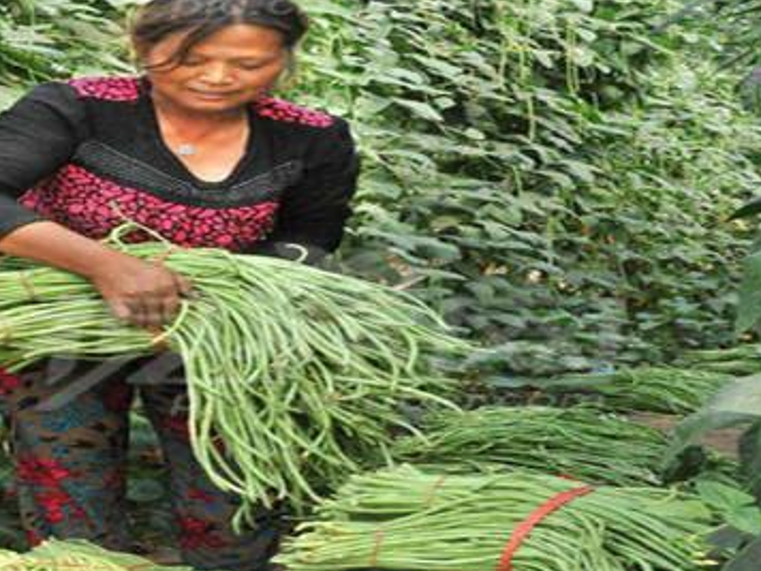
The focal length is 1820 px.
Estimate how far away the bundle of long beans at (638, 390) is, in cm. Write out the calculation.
Opposite edges: (546, 383), (716, 392)
Actual span ≈ 33.5 cm
Span in pixels = √((716 - 546)² + (392 - 383)²) = 170 px
Distance from the camera = focal length × actual span / span in pixels = 1820 × 33.5 / 170 = 358.6 cm
